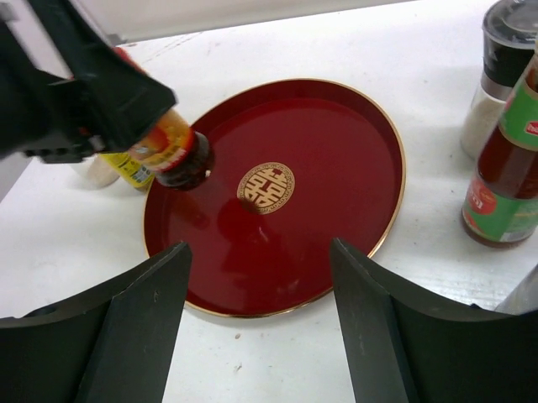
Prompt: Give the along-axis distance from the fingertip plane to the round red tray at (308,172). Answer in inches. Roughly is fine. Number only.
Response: 7

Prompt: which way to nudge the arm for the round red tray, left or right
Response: right

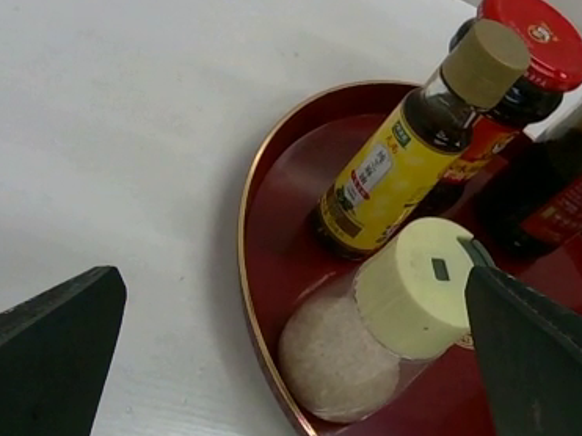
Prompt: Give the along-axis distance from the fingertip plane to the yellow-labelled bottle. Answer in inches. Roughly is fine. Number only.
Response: 5

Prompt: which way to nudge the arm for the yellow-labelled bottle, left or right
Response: right

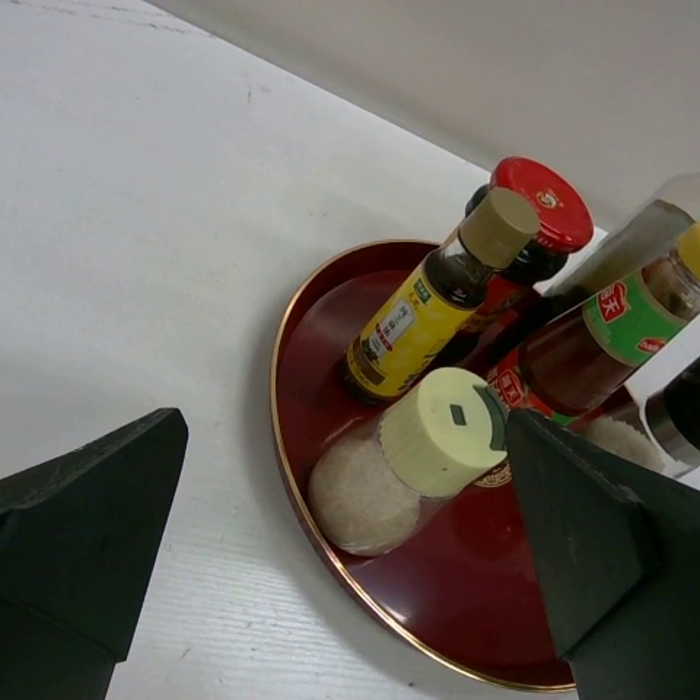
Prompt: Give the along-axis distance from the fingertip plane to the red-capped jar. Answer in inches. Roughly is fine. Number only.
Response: 6

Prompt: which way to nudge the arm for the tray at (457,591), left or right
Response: right

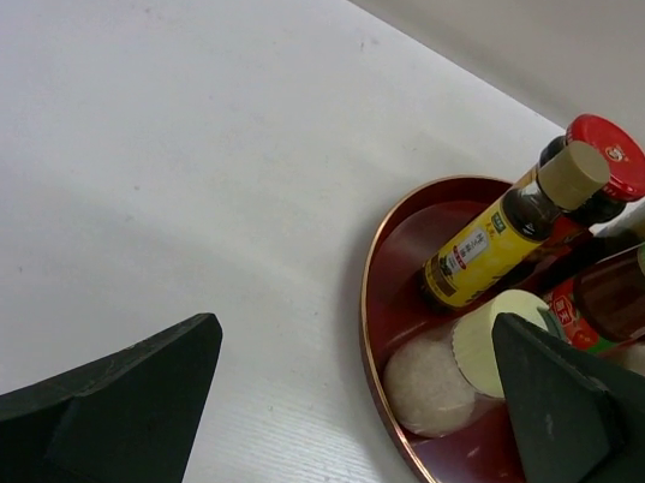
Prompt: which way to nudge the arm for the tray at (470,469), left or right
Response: right

